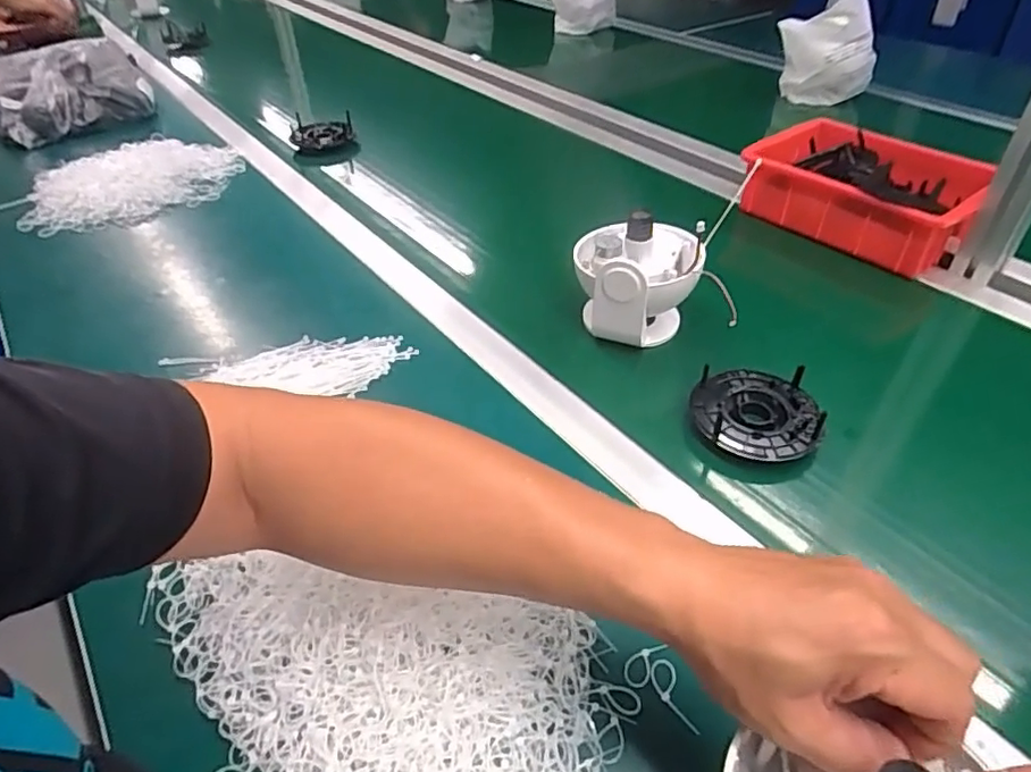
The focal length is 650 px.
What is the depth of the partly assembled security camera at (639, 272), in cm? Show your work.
Edges: (639, 211), (639, 348)
Real span ≈ 13.0 cm
Apparent span = 348 − 211 = 137 px
Depth = focal length × real span / apparent span = 650 × 13.0 / 137 = 61.7 cm
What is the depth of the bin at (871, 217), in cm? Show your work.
Edges: (740, 154), (974, 219)
Real span ≈ 29.1 cm
Apparent span = √((974 − 740)² + (219 − 154)²) = 243 px
Depth = focal length × real span / apparent span = 650 × 29.1 / 243 = 77.8 cm
